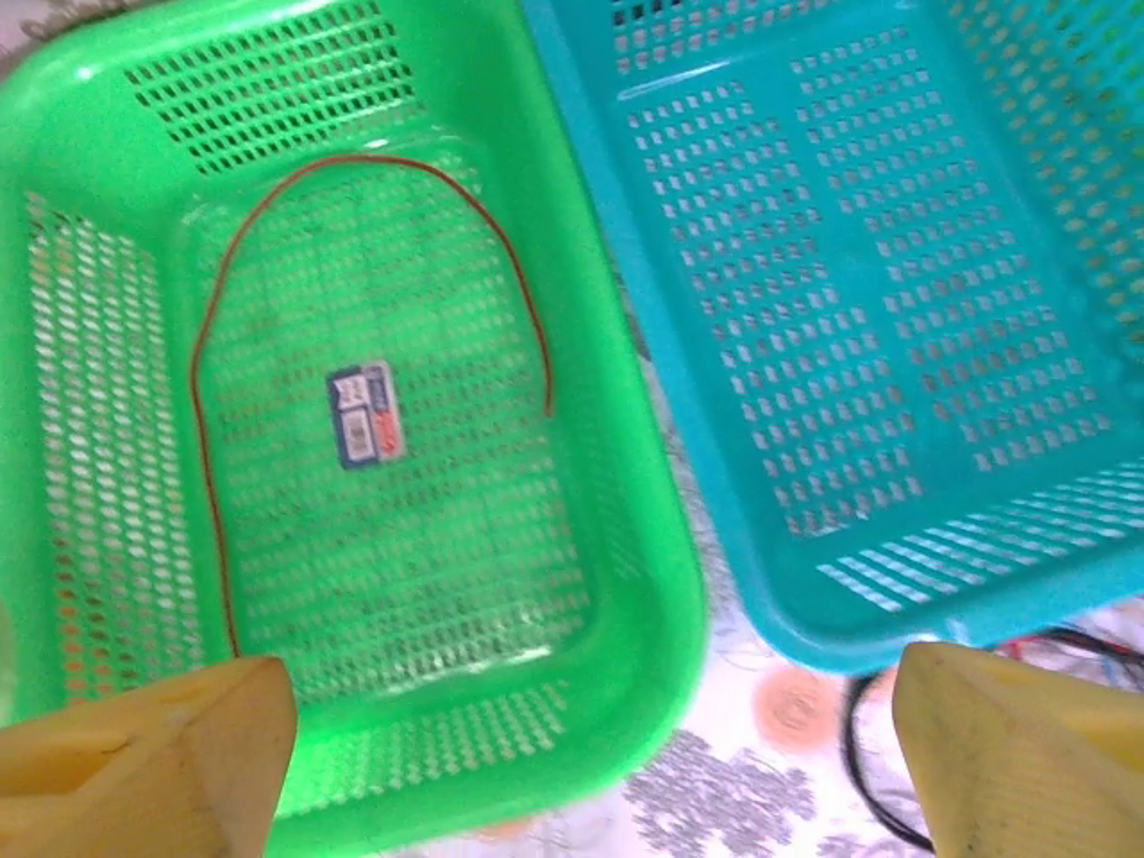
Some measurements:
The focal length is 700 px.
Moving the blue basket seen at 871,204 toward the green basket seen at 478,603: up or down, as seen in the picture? Down.
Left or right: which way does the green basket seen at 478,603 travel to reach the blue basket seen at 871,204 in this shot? Right.
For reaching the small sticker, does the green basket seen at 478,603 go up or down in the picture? Up.
